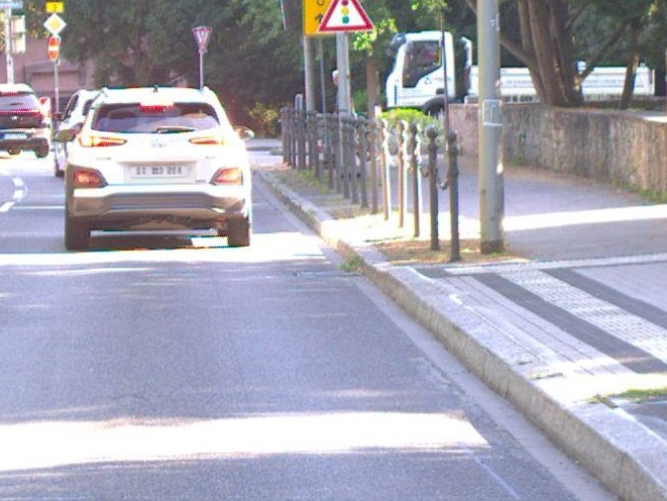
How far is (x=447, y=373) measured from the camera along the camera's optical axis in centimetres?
1968

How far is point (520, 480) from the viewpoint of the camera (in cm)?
1410

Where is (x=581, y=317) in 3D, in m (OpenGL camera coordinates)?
(1.48, -0.40, -20.83)

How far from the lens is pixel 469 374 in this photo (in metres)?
19.6

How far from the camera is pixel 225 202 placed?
33087mm

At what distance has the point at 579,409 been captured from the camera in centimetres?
1563

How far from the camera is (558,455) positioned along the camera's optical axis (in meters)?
15.3

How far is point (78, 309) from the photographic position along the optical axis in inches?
978

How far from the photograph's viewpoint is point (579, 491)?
544 inches

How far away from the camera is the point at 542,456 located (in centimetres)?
1533
